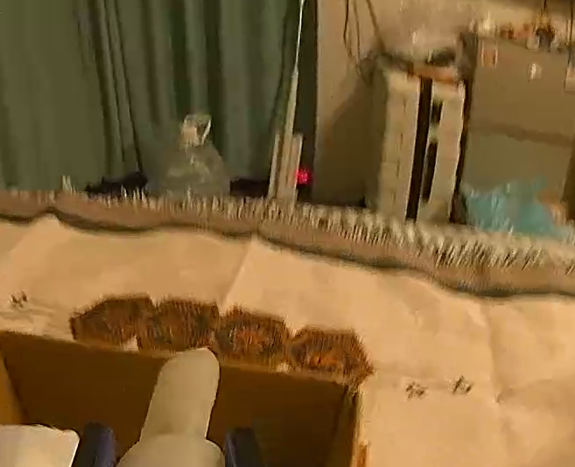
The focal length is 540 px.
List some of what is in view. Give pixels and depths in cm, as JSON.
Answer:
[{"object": "printed blanket", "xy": [518, 378], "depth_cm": 41.2}, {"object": "cardboard box", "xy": [310, 406], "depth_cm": 28.3}]

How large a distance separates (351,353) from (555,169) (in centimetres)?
159.5

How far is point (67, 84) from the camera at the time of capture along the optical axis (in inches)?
74.75

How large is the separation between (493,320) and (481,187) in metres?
1.365

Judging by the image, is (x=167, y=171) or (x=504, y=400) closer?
(x=504, y=400)

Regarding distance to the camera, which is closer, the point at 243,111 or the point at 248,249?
the point at 248,249

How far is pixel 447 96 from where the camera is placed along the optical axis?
1.608 m

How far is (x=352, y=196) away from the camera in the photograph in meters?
2.216

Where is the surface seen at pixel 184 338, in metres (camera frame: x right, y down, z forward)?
(-0.086, 0.087, 0.441)

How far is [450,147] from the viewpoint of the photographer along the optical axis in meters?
1.681

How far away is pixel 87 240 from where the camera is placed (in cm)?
56.0

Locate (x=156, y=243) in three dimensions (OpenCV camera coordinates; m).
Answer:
(-0.138, 0.010, 0.558)

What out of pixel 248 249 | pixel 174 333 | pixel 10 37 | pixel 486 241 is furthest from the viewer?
pixel 10 37

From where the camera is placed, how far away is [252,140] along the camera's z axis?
7.370 ft

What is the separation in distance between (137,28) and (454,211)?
4.639ft

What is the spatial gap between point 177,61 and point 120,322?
188.7cm

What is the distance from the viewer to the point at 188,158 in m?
1.692

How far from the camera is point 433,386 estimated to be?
41.4 cm
